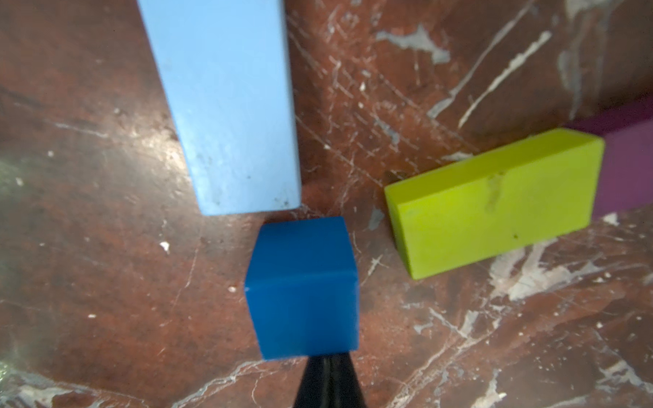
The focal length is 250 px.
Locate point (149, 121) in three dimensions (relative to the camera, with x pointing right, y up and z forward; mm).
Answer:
(-52, 23, 73)

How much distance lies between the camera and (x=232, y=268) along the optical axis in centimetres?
9.8

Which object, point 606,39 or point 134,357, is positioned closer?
point 606,39

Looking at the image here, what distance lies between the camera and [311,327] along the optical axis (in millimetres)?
71

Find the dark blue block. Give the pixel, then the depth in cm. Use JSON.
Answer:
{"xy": [302, 286], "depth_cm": 6.6}

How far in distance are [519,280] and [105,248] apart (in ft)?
0.559

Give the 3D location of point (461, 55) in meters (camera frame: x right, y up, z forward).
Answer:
(0.039, 0.040, 0.070)

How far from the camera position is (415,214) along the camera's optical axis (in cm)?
7.6

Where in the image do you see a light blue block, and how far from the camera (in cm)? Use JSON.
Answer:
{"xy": [227, 94], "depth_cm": 5.8}

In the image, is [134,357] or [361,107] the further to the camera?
[134,357]

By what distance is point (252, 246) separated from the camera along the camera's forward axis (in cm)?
9.4

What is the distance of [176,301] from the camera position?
10.3cm

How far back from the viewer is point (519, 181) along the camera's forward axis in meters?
0.073

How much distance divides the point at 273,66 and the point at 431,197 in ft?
0.179

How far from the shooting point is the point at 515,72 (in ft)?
0.238

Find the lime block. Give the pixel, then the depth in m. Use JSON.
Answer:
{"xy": [493, 204], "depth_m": 0.076}

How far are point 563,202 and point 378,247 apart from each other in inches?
2.41

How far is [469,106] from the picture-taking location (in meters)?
0.076

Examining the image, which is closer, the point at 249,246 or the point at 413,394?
the point at 249,246

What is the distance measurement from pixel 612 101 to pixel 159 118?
0.143 metres
